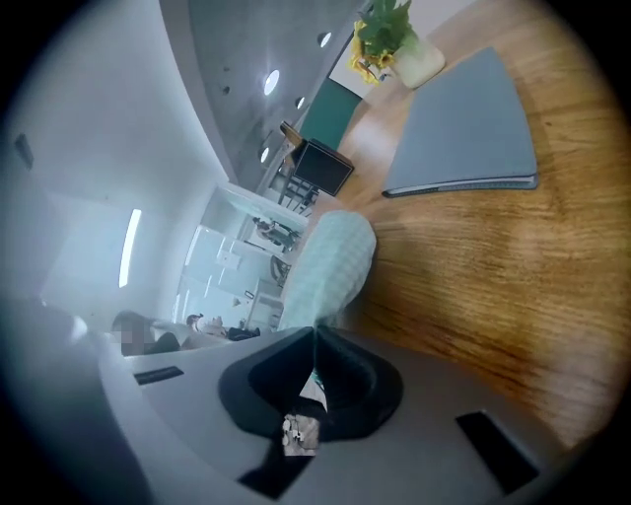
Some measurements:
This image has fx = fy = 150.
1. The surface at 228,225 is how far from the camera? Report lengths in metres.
3.048 metres
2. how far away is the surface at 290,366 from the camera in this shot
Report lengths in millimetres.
76 millimetres
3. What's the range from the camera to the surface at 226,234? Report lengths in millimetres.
2989 millimetres
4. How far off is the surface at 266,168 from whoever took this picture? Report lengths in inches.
154.5 inches
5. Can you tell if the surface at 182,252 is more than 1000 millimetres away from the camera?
yep
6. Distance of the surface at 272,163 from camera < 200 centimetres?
nope
